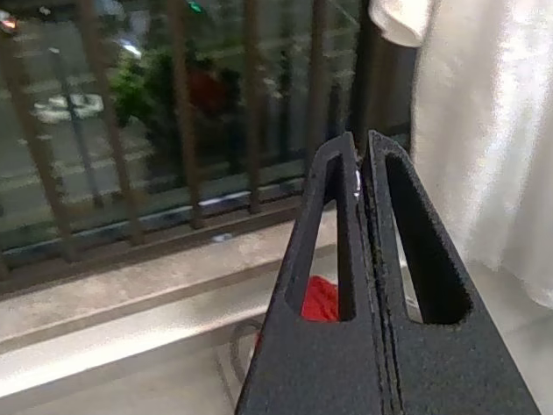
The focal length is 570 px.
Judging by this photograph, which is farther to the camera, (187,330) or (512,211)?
(187,330)

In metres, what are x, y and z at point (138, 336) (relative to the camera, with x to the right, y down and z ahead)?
(-0.310, 0.288, 1.329)

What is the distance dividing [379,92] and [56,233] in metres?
0.727

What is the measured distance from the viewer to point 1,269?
117.2 centimetres

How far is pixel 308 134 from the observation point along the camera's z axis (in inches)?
49.09

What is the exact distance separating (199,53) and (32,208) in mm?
447

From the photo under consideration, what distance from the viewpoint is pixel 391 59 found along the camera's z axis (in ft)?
3.775

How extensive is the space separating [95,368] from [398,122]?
863 millimetres

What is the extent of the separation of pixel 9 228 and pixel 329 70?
70.9 cm

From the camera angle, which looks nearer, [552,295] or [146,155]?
[552,295]

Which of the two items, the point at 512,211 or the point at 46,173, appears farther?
the point at 46,173

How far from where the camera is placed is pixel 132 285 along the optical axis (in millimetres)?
1186

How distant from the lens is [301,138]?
1.254 metres

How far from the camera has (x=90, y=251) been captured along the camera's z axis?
1232mm

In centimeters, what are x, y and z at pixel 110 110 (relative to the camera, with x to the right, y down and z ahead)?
(-29.9, -17.7, 104.8)

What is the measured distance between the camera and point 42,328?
3.675 ft

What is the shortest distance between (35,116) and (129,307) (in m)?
0.415

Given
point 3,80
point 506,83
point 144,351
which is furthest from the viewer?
point 144,351

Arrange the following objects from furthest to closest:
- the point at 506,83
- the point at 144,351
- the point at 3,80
the point at 144,351 > the point at 3,80 > the point at 506,83

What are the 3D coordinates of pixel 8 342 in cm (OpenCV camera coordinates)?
(-50.2, 25.2, 111.9)

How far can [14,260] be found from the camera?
3.930ft

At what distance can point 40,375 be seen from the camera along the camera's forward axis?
128.1 centimetres

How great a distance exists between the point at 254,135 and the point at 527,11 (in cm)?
69.4
